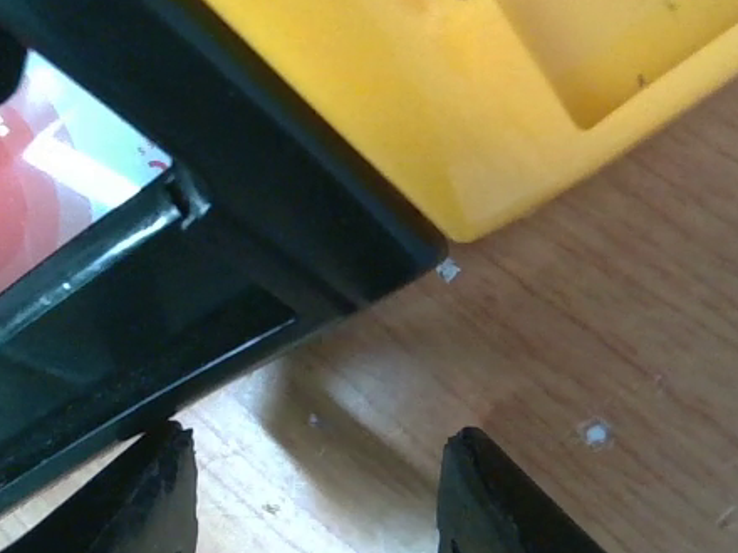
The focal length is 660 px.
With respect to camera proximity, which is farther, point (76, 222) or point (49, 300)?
point (76, 222)

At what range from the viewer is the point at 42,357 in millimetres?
69

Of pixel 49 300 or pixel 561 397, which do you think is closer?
pixel 49 300

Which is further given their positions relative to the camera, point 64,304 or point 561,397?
point 561,397

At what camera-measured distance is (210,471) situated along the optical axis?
0.115m

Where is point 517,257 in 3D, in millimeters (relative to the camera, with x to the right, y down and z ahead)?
(21, -3, 95)

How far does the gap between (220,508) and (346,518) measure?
23 mm

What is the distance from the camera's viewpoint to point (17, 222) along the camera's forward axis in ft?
0.351

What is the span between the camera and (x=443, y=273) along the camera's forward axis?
9.8 centimetres

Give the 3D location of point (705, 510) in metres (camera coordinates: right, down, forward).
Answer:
(0.045, 0.031, 0.094)

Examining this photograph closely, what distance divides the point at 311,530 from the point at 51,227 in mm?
67

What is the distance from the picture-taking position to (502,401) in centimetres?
9.9

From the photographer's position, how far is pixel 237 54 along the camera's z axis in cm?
4.6

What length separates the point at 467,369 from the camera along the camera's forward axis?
0.326ft

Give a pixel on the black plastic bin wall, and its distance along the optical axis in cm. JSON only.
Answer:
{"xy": [198, 113], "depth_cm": 4.8}

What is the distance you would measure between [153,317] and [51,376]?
0.61 inches

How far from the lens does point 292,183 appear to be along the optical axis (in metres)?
0.054

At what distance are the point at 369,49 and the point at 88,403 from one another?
0.173 ft
